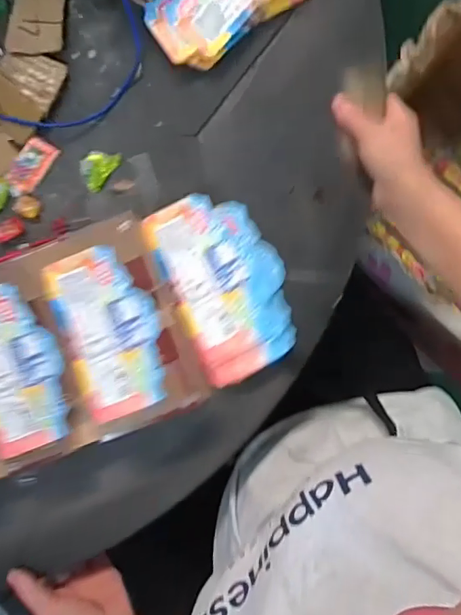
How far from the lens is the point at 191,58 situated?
464 millimetres

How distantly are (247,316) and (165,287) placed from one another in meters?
0.08

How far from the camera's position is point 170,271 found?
44.2cm

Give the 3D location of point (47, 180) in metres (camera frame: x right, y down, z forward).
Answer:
(-0.185, -0.128, 0.488)

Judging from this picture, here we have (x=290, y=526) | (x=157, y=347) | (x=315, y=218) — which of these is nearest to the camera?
(x=290, y=526)

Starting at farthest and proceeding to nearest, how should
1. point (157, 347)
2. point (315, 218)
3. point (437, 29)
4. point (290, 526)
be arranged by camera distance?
point (437, 29)
point (315, 218)
point (157, 347)
point (290, 526)

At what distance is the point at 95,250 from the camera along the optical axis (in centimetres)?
41.9

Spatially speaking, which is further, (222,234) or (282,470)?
(282,470)

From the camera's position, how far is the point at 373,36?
47.8 cm

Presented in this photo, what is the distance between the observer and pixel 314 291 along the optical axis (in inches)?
18.08

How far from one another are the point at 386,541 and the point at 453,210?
11.36 inches

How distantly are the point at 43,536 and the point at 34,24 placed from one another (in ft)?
1.68

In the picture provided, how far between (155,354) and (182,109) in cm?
24.7

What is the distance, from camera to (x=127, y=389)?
0.42 meters

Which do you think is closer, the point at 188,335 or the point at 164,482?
the point at 188,335

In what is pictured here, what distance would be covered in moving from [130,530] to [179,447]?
0.325 feet

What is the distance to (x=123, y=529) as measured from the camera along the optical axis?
19.03 inches

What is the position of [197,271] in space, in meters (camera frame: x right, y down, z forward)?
(-0.030, -0.033, 0.448)

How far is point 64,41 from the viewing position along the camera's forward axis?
48.7cm

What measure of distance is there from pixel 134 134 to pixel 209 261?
15.6 cm

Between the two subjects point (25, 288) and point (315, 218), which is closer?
point (25, 288)

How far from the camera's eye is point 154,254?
1.432 ft

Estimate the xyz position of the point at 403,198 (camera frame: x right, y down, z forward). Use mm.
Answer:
(156, -98, 435)
